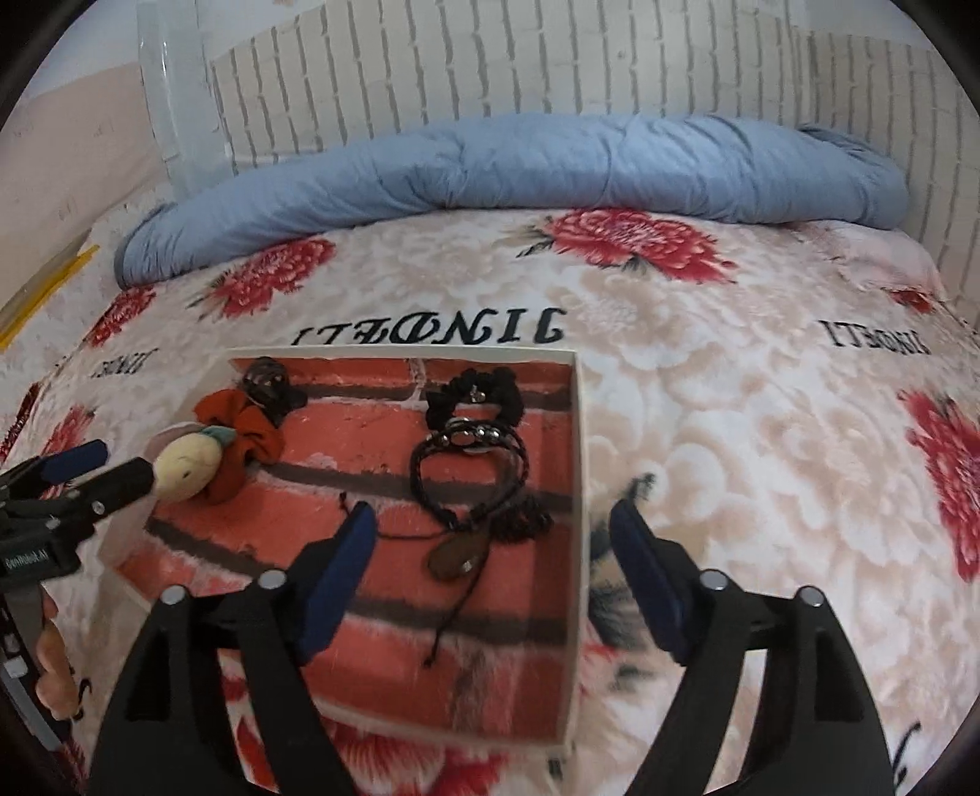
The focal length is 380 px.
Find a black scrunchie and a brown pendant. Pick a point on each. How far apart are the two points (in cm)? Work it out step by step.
Black scrunchie: pixel (471, 388), depth ≈ 25.5 cm
Brown pendant: pixel (464, 551), depth ≈ 18.5 cm
Gap across the image ≈ 8.6 cm
Depth gap = 25.5 − 18.5 = 7.0 cm
Straight-line distance = √(gap across the image² + depth gap²) = √(8.6² + 7.0²) = 11.1 cm
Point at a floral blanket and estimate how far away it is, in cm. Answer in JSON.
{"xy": [801, 413], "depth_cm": 22.3}
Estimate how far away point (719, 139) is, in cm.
47.4
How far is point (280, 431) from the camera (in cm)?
26.3
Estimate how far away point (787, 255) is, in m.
0.440
